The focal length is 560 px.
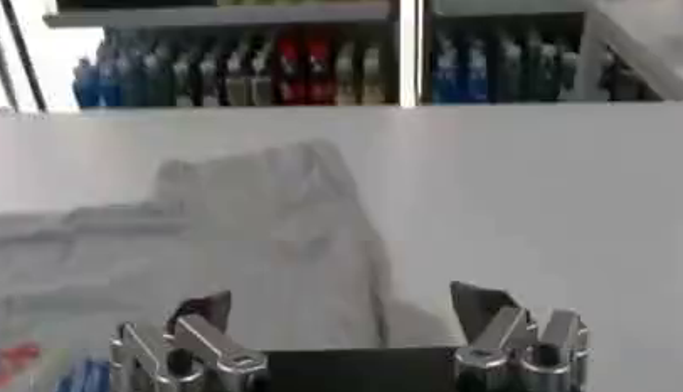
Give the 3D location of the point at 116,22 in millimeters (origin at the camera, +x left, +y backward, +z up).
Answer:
(568, -1383, 437)

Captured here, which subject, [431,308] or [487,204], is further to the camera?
[487,204]

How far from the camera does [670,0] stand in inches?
38.01

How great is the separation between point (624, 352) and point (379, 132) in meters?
0.334

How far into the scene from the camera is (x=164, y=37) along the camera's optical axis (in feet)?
5.227

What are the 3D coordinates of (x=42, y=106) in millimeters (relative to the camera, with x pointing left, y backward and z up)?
(794, -1452, 236)

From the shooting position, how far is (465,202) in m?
0.489

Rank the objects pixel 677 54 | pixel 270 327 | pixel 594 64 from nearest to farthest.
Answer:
pixel 270 327 → pixel 677 54 → pixel 594 64

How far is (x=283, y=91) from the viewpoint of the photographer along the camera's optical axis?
56.52 inches

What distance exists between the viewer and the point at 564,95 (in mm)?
1368

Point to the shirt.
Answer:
(125,285)

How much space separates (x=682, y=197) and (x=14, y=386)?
532mm

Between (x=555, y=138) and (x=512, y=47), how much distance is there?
2.793 ft

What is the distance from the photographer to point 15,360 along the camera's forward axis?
359mm

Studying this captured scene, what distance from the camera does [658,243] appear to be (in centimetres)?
43.5

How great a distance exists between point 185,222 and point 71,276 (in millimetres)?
100

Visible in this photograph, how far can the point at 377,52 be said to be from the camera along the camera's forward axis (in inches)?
56.44

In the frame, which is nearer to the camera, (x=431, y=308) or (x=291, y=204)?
(x=431, y=308)
